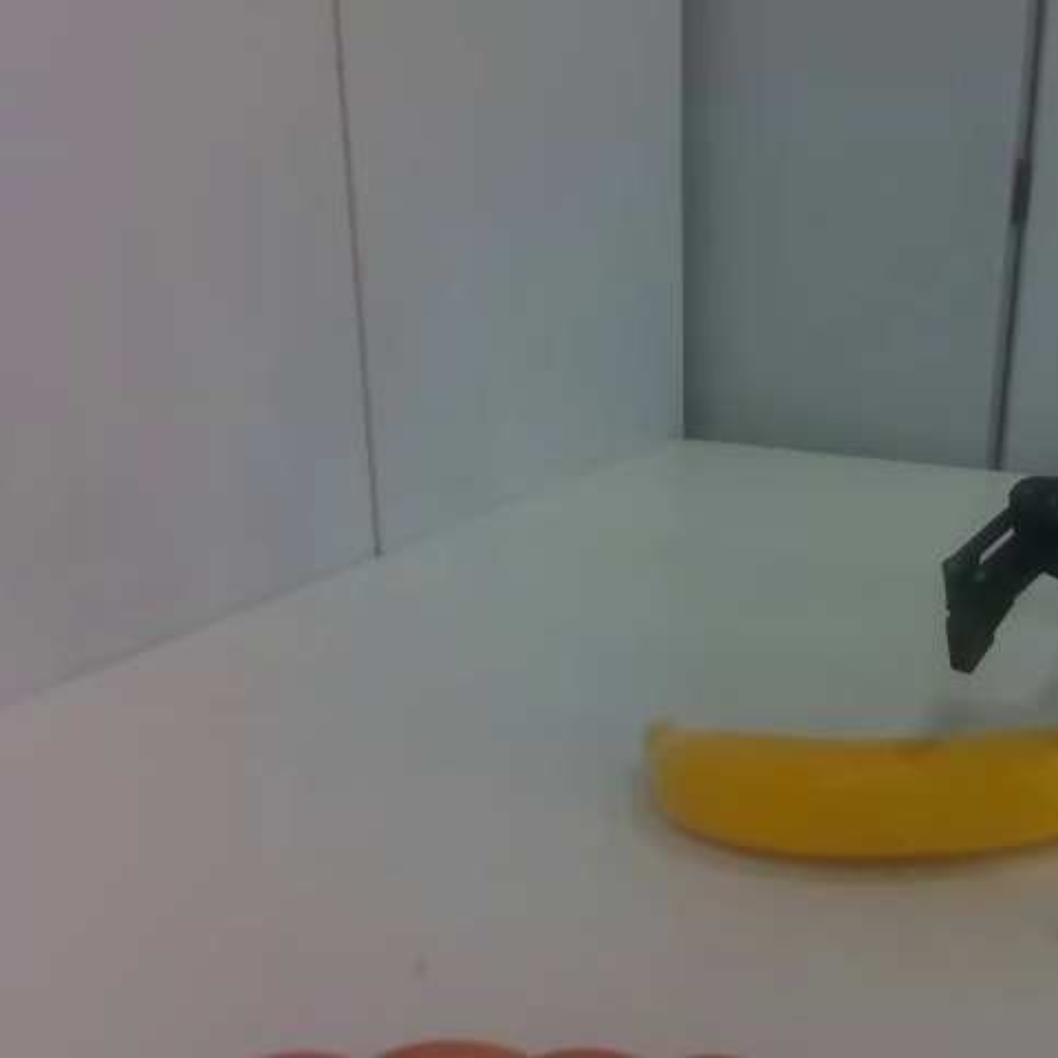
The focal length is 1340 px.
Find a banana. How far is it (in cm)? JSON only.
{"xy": [911, 790], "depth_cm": 43.6}
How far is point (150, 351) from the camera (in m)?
0.612
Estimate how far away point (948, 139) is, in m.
0.974
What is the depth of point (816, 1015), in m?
0.362
